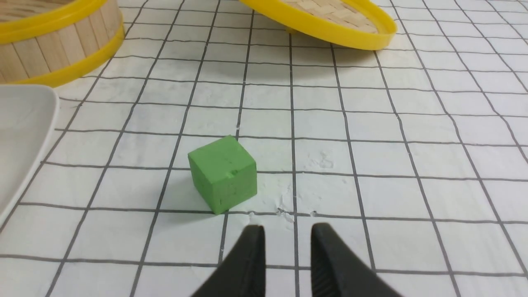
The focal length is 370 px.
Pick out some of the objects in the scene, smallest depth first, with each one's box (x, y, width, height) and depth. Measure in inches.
1. green cube: [188, 136, 69, 78], 9.5 in
2. white bowl: [0, 85, 59, 140], 12.5 in
3. yellow wooden basket: [0, 0, 124, 87], 13.6 in
4. yellow woven tray: [240, 0, 157, 50], 17.5 in

